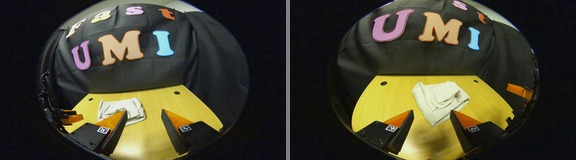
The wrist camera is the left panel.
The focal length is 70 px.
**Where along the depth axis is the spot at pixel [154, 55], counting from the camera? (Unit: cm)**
54.9 centimetres.

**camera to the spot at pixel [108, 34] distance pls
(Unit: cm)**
41.8 centimetres.

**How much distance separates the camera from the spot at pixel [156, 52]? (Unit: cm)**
54.3 centimetres.

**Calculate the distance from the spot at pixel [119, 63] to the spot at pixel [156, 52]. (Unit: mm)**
326 millimetres.

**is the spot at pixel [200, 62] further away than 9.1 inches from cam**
Yes.

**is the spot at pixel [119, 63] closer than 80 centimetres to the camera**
Yes.

